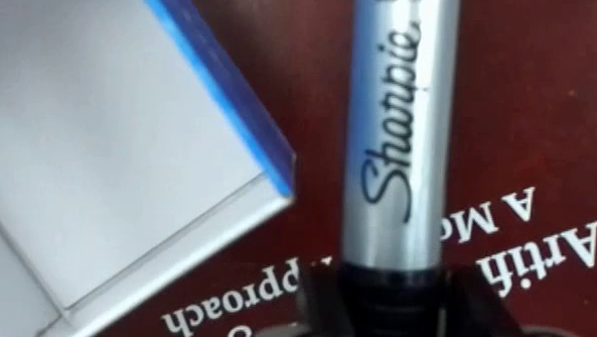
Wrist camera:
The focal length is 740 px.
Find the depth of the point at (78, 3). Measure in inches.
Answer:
Around 8.8 in
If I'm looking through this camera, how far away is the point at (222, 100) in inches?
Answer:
Around 5.2 in
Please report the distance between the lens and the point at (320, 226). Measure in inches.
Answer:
Around 8.9 in
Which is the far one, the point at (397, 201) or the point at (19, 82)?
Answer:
The point at (19, 82)
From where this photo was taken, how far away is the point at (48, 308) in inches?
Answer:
Around 8.8 in
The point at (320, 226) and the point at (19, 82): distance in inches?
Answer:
Around 4.0 in
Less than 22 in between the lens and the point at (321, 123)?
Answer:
Yes
